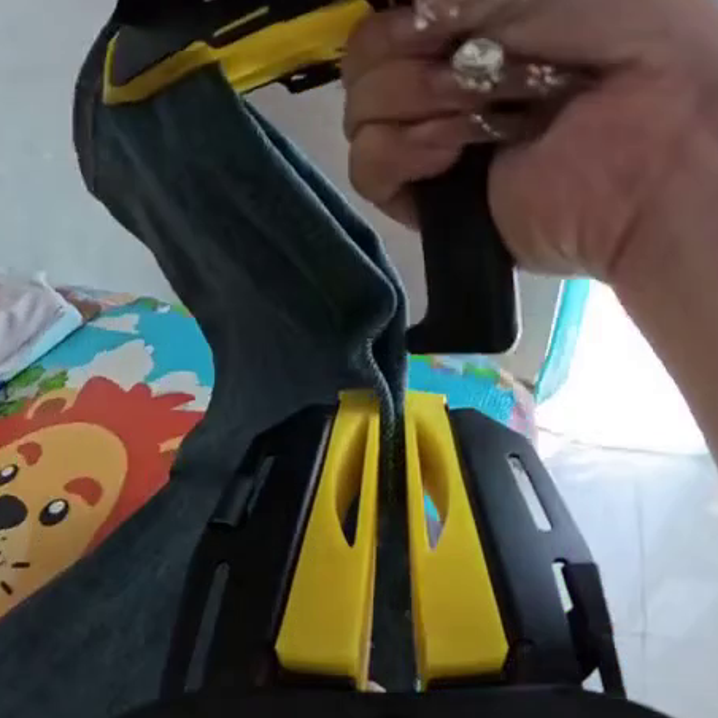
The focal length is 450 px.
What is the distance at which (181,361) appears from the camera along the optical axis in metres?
0.67

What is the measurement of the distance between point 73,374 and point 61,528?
0.33 m

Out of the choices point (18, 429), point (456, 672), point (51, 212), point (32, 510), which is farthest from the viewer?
point (51, 212)

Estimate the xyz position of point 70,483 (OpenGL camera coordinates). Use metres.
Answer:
(-0.333, -0.136, -0.446)

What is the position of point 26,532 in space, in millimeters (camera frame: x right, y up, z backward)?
(-356, -174, -380)

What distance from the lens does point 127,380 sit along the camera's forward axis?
62.4 centimetres

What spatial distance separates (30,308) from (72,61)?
0.73 metres

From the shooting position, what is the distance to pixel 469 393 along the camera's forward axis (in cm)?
60.8

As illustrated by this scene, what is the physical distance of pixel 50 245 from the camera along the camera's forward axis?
1.03 metres

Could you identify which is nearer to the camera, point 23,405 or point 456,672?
point 456,672

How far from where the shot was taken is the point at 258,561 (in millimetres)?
74

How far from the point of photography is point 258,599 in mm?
67

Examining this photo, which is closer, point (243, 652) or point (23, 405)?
point (243, 652)

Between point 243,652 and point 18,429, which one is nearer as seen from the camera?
point 243,652

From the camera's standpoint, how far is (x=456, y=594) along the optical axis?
0.07 m

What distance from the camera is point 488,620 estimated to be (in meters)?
0.06

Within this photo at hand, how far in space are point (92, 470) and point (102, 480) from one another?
2.6 cm

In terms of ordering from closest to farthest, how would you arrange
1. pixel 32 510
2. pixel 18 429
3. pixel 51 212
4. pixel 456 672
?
pixel 456 672
pixel 32 510
pixel 18 429
pixel 51 212

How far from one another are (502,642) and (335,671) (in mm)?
26

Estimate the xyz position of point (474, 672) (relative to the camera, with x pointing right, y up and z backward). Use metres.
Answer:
(0.016, -0.047, -0.056)

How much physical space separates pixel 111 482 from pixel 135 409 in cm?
13.7

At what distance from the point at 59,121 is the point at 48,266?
14.94 inches

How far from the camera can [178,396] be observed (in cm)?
58.8
